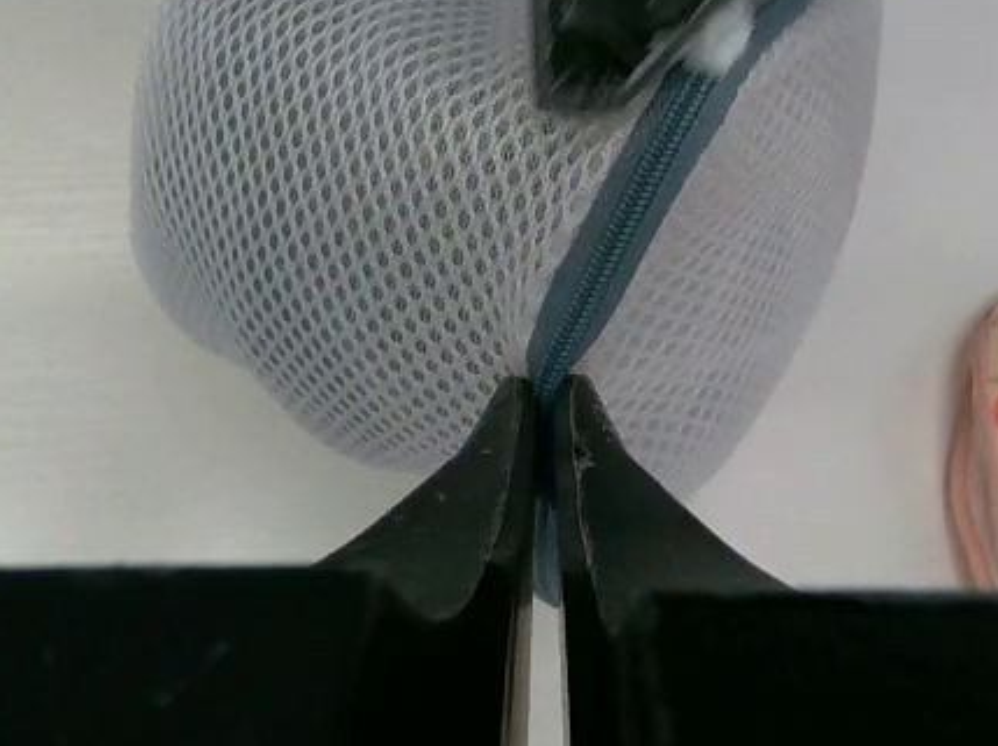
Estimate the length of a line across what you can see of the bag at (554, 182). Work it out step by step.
Actual size ≈ 13.7 cm
Edges: (142, 70), (833, 258)
Apparent size = sqrt((833 - 142)^2 + (258 - 70)^2) = 716 px
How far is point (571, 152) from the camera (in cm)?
13.4
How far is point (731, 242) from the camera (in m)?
0.159
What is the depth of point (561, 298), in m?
0.138
